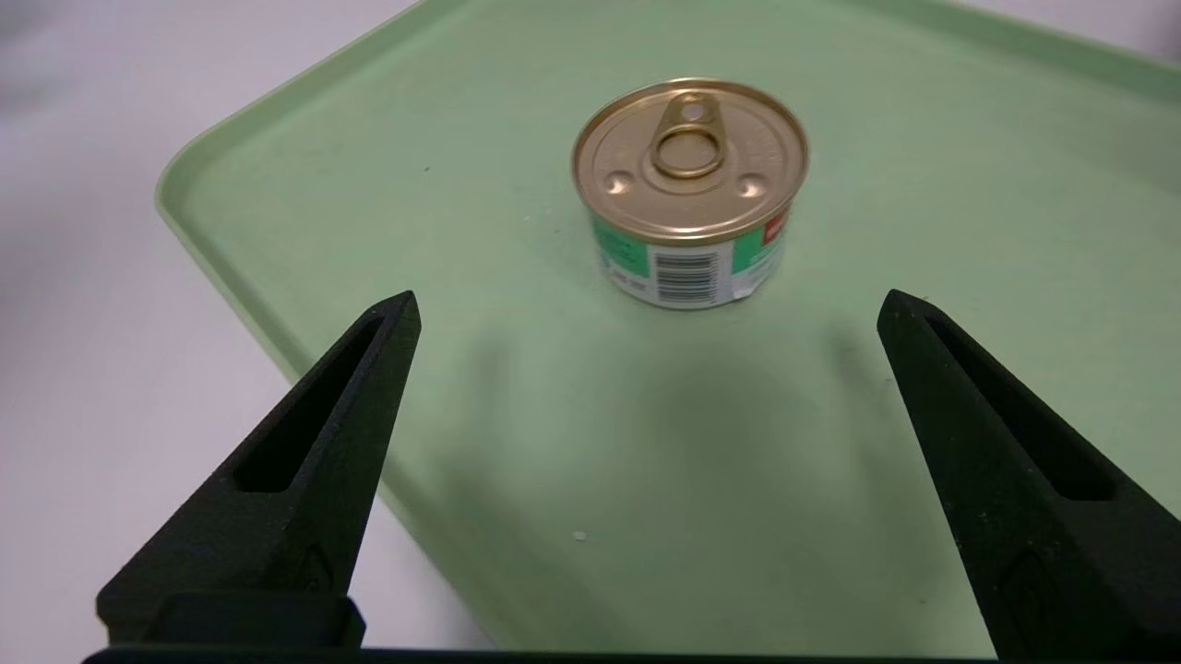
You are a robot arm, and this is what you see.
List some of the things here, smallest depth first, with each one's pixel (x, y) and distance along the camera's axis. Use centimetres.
green tray: [589, 465], 16.0 cm
small tin can: [688, 186], 16.5 cm

